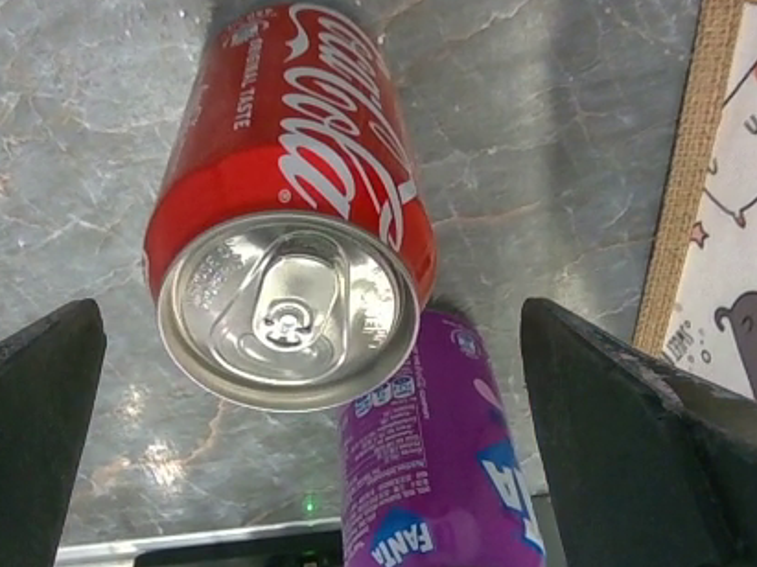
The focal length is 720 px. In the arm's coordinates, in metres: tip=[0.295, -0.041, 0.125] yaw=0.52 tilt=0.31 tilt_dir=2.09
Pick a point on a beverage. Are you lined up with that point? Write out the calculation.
Beverage: pixel (444, 551)
Going straight down, the gripper lands at: (307, 306)
Offset right in the image ≈ 0.040 m
Offset up in the image ≈ -0.099 m
Image right, in the arm's axes = (cos(yaw), sin(yaw)) = (cos(0.52), sin(0.52)) = (0.868, 0.497)
Image up, in the arm's axes = (-sin(yaw), cos(yaw)) = (-0.497, 0.868)
Move = offset right × image right + offset up × image up = 0.040 × (0.868, 0.497) + (-0.099) × (-0.497, 0.868) = (0.084, -0.066) m
New position = tip + move = (0.295, -0.041) + (0.084, -0.066) = (0.379, -0.107) m
Distance to move = √(0.084² + (-0.066)²) = 0.107 m
Lined up (within 0.02 m)? 0.107 ≥ 0.02, so no
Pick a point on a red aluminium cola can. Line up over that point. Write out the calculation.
Red aluminium cola can: pixel (290, 238)
Going straight down, the gripper lands at: (307, 306)
Offset right in the image ≈ -0.003 m
Offset up in the image ≈ 0.018 m
Image right, in the arm's axes = (cos(yaw), sin(yaw)) = (cos(0.52), sin(0.52)) = (0.868, 0.497)
Image up, in the arm's axes = (-sin(yaw), cos(yaw)) = (-0.497, 0.868)
Move = offset right × image right + offset up × image up = -0.003 × (0.868, 0.497) + 0.018 × (-0.497, 0.868) = (-0.012, 0.014) m
New position = tip + move = (0.295, -0.041) + (-0.012, 0.014) = (0.283, -0.027) m
Distance to move = √((-0.012)² + 0.014²) = 0.018 m
Lined up before moving (within 0.02 m)? 0.018 < 0.02, so yes
